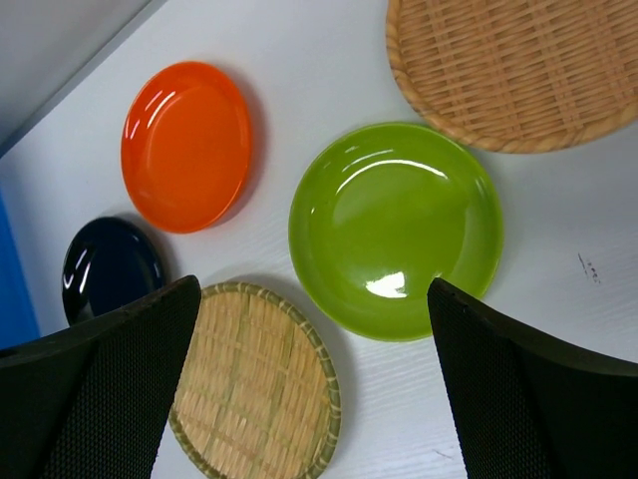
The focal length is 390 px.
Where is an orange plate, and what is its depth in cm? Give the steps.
Pixel: (186, 137)
Endpoints: (178, 231), (194, 62)
Size in pixels = sqrt((194 - 178)^2 + (231 - 62)^2) = 170 px
Real size: about 14.7 cm
Depth = focal length * real size / size in pixels = 390 * 14.7 / 170 = 33.7 cm
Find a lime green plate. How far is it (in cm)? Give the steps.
Pixel: (395, 210)
Endpoints: (308, 292), (480, 166)
Size in pixels = sqrt((480 - 308)^2 + (292 - 166)^2) = 213 px
Real size: about 14.8 cm
Depth = focal length * real size / size in pixels = 390 * 14.8 / 213 = 27.1 cm
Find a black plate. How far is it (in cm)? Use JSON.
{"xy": [114, 268], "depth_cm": 39.4}
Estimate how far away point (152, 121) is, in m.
0.365
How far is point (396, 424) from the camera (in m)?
0.286
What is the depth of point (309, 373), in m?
0.300
